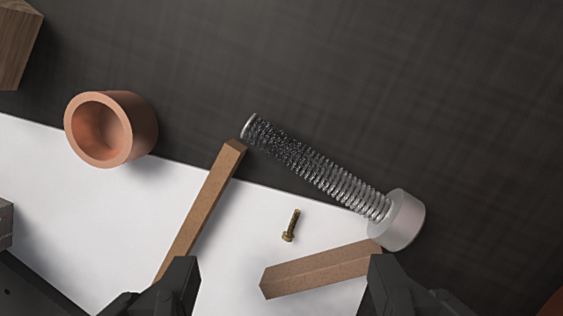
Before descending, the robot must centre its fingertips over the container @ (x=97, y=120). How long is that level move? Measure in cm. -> 12.4
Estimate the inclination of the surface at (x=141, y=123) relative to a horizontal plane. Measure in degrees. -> 90
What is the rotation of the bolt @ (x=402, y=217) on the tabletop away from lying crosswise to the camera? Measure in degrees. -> 31
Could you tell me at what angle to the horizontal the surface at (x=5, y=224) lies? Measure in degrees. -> 90
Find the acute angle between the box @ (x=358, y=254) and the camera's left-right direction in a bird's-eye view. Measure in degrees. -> 24
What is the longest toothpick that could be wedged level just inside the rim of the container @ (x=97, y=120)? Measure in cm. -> 3.4
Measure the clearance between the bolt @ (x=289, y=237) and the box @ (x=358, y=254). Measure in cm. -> 1.4
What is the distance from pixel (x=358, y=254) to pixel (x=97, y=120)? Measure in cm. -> 17.7
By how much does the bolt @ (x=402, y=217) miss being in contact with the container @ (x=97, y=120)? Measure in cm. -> 5.9
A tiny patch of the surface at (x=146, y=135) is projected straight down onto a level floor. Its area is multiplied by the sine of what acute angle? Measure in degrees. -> 0
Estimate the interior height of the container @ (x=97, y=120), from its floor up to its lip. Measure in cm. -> 1.9
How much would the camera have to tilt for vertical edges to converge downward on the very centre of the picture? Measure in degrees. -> 18
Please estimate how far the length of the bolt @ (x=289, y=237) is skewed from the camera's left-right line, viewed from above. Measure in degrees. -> 72
